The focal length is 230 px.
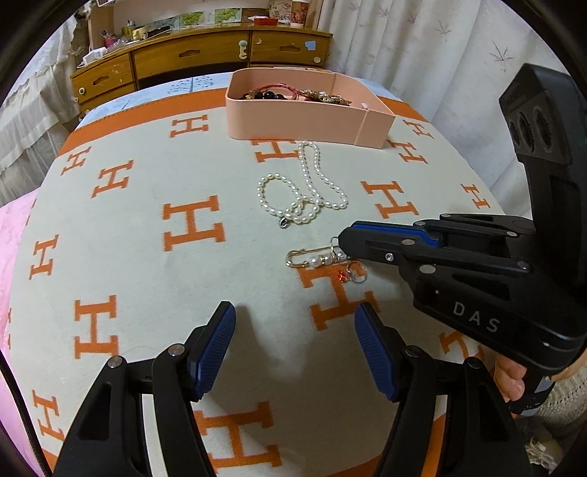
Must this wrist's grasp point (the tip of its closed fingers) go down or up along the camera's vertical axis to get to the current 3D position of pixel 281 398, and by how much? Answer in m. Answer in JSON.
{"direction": "down", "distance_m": 0.048}

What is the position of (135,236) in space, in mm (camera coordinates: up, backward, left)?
(9, -141, 118)

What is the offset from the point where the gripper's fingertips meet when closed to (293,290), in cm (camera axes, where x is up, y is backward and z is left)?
(0.9, -0.8, -0.1)

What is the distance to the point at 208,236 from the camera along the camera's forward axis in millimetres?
149

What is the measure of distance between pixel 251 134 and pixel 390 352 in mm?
218

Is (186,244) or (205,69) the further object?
(205,69)

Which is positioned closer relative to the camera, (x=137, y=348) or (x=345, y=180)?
(x=137, y=348)

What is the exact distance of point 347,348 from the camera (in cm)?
12.4

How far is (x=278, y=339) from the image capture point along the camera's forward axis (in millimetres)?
123

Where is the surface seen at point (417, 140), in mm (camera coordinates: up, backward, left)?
(163, -273, -188)

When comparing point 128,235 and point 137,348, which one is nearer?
point 137,348

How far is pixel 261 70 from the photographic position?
0.765 feet

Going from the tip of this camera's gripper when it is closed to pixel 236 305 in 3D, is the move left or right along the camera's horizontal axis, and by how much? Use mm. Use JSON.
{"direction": "left", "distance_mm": 33}

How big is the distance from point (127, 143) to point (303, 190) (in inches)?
8.74

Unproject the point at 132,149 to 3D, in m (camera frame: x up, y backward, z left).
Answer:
(0.111, -0.188, 0.179)

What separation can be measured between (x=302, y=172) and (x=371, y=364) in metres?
0.16

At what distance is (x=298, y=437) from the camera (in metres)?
0.09

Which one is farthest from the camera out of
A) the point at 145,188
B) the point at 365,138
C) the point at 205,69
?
the point at 205,69

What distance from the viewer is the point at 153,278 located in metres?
0.13

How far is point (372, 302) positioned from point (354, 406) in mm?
69

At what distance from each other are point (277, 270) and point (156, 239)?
91mm

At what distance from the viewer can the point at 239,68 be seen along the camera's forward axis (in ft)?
2.32

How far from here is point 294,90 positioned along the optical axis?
231 mm

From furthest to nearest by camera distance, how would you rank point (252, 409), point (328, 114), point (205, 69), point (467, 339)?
point (205, 69)
point (328, 114)
point (467, 339)
point (252, 409)

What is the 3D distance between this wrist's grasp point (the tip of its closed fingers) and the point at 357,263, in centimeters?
5.7

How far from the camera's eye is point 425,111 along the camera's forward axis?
1.441ft

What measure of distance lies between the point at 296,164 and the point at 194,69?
907mm
